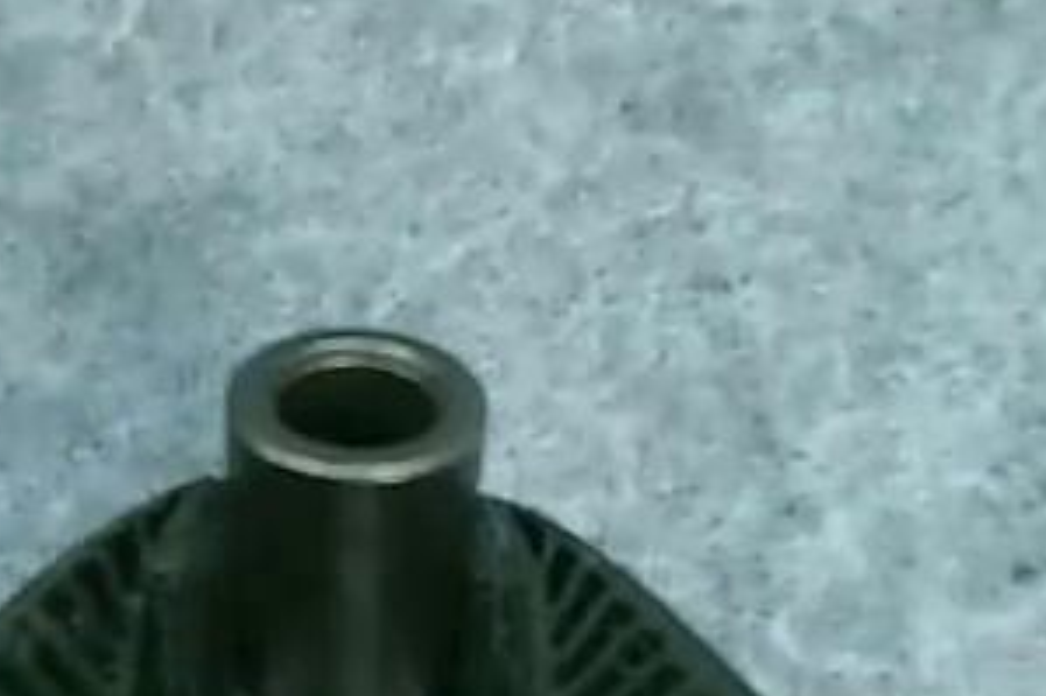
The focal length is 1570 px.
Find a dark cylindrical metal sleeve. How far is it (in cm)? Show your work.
Position in the image: (358, 428)
Opposite edges: (226, 575), (467, 592)
Apparent span = √((467 − 226)² + (592 − 575)²) = 242 px
True span ≈ 1.8 cm
Distance = focal length × true span ÷ apparent span = 1570 × 1.8 ÷ 242 = 11.7 cm
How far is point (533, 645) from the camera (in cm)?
10.9
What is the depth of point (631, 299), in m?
0.153
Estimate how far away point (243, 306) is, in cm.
15.6
